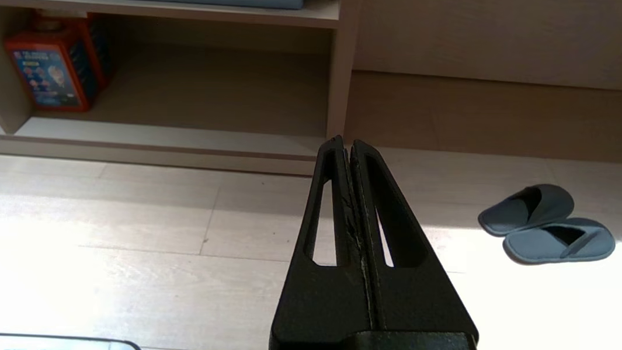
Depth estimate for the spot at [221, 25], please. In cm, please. Its depth is about 118.8 cm.
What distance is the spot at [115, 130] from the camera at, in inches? Maybe 38.0 in.
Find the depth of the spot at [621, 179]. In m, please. Close to 1.014 m.
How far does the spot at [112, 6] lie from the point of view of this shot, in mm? The spot at [112, 6] sits about 684 mm away.
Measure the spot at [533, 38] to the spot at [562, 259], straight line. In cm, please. My estimate is 73.9 cm.
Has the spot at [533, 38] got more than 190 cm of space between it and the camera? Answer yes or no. No
